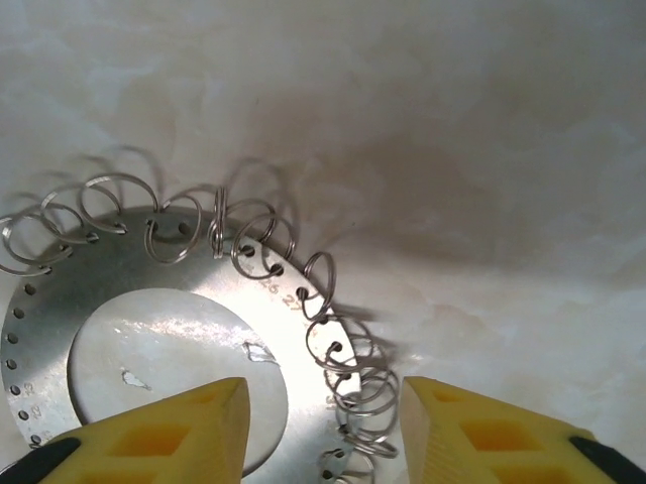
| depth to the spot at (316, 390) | 15 cm |
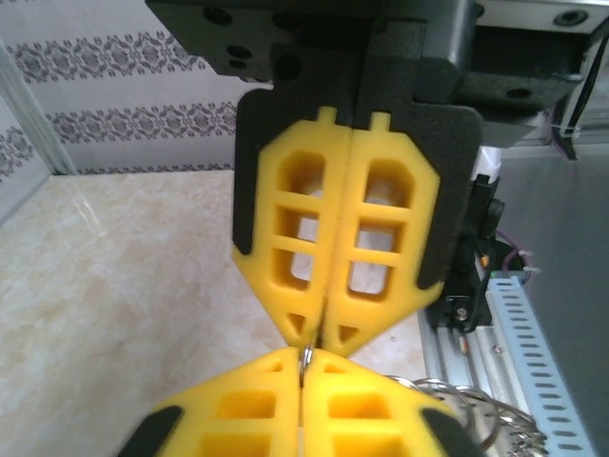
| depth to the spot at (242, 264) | 9 cm |
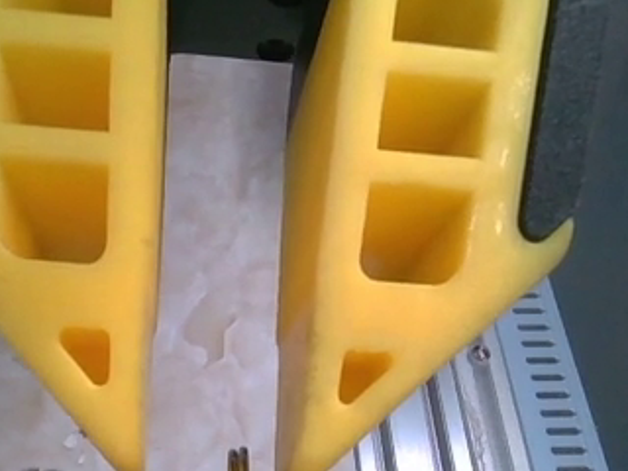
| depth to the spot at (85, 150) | 8 cm |
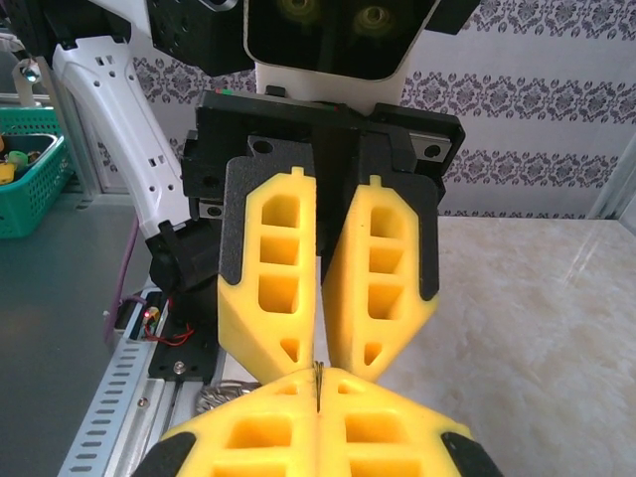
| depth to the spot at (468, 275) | 60 cm |
